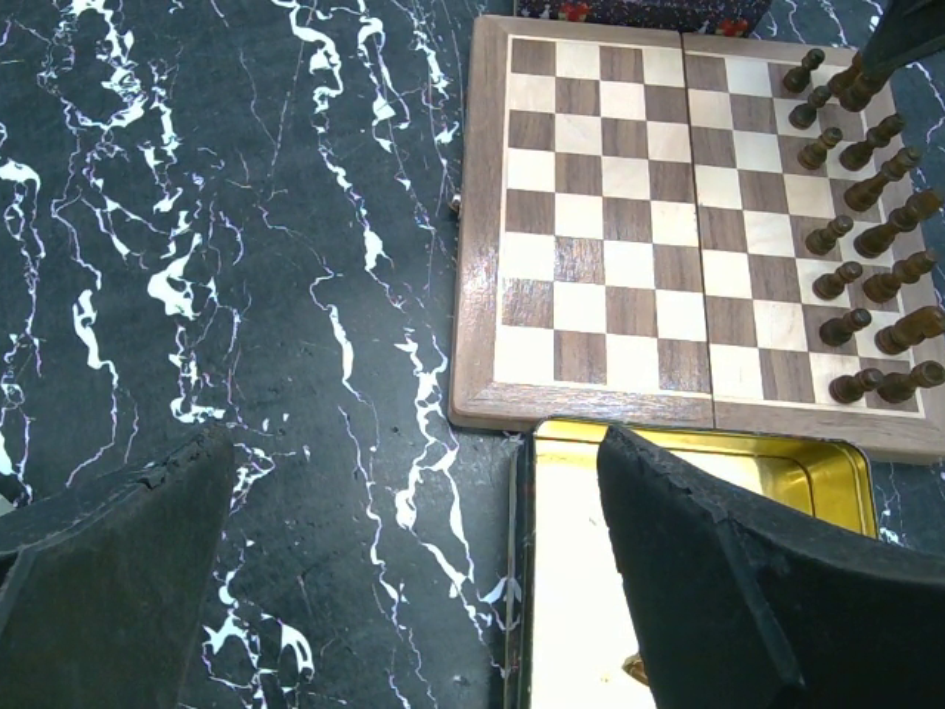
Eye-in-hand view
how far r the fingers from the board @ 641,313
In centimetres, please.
Approximately 25.5 cm.
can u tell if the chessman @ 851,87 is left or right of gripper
Right for the chessman @ 851,87.
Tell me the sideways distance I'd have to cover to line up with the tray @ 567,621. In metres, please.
My estimate is 0.076 m to the right.
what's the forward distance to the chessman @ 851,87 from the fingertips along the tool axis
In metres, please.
0.309 m forward.
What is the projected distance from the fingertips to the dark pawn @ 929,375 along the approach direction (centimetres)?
Around 12.4 cm forward.
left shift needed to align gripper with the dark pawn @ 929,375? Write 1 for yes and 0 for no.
0
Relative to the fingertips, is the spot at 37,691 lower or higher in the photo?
The spot at 37,691 is lower in the photo.
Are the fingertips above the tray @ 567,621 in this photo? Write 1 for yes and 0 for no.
1.
